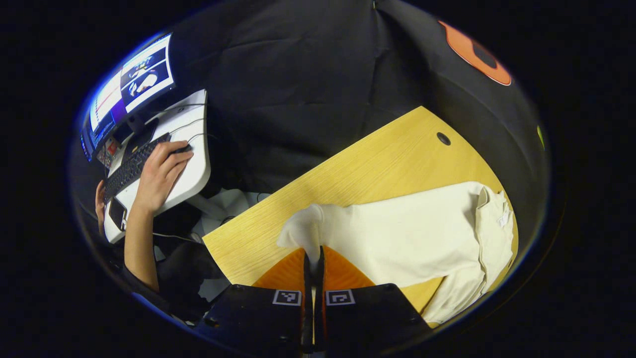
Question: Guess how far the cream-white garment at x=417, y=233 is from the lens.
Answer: Approx. 0.212m.

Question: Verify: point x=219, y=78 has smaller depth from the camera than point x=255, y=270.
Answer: No.

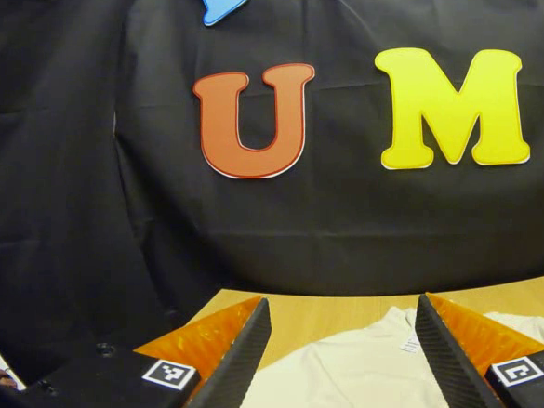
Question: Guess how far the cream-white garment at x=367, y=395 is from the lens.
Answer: Approx. 0.349m.

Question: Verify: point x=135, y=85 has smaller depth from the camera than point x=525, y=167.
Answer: No.

